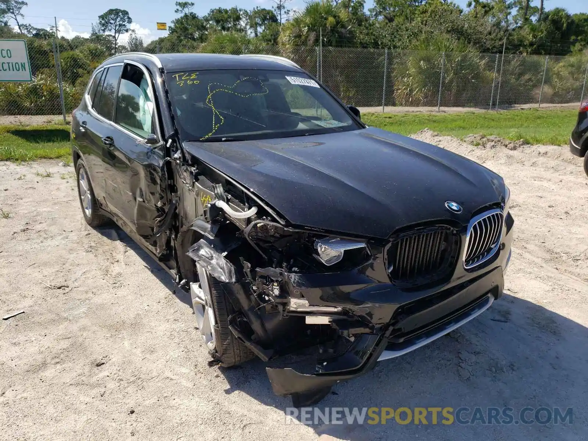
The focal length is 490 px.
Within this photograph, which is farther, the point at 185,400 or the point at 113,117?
the point at 113,117

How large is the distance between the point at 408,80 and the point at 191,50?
28.2 ft

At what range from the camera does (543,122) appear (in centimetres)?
1609

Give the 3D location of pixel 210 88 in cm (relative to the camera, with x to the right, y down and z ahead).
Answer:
(-67, -106, 392)

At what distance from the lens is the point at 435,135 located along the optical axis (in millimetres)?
10992

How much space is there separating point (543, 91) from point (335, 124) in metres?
22.1

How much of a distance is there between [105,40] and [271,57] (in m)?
13.1

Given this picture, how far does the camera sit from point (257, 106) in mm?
3992

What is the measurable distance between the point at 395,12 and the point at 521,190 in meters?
37.8

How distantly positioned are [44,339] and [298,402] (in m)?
2.00

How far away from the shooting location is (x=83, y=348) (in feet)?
11.3

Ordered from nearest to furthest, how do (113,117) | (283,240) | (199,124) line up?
(283,240), (199,124), (113,117)

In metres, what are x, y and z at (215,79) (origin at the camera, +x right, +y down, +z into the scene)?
(-0.64, -1.17, 4.03)

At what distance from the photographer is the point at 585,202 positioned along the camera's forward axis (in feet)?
21.6

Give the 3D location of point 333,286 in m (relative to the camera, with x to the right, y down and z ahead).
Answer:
(0.19, 0.32, 2.36)

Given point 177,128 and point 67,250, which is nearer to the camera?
point 177,128

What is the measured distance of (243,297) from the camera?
2639mm

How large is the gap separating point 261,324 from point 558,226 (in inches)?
180

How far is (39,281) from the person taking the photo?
175 inches

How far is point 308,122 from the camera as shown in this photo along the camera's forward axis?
4.10 m

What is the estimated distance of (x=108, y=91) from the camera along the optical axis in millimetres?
4750

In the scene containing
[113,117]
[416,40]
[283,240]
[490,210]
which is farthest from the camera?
[416,40]

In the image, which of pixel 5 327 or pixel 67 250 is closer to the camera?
pixel 5 327
